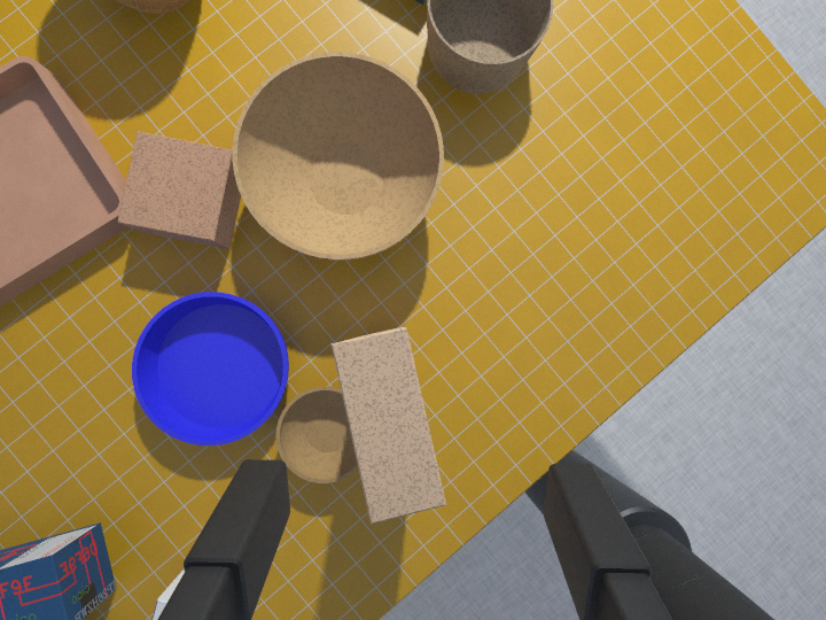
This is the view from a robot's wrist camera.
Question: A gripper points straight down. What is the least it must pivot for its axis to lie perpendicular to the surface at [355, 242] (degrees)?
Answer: 47

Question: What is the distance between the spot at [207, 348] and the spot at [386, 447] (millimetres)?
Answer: 277

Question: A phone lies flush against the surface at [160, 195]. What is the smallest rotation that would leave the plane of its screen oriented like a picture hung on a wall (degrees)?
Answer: 90

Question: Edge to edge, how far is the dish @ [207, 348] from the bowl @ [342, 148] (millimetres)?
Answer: 62

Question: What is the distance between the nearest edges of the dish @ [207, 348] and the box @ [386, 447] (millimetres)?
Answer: 64

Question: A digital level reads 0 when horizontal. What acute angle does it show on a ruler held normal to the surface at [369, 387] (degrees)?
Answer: 90

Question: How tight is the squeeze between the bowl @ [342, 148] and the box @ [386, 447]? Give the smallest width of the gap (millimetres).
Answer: 61

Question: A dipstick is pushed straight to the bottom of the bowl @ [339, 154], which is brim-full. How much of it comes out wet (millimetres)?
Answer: 60

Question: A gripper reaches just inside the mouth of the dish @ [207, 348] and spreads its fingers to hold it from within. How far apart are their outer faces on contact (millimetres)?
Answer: 122

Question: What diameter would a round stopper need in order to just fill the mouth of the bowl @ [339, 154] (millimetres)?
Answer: 160

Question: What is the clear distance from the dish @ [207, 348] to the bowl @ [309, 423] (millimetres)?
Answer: 6

